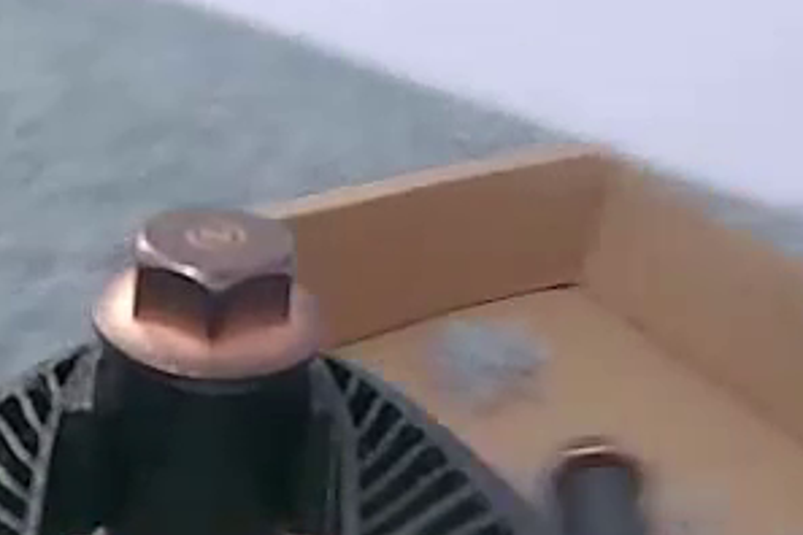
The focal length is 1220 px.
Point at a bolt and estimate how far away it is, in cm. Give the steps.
Position in the image: (214, 271)
Edges: (136, 275), (293, 275)
Size in the image = 293 - 136 = 157 px
True size ≈ 1.4 cm
Depth = focal length * true size / size in the image = 1220 * 1.4 / 157 = 10.9 cm
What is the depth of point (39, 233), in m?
0.306
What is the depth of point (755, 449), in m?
0.278
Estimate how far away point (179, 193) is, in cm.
33.6
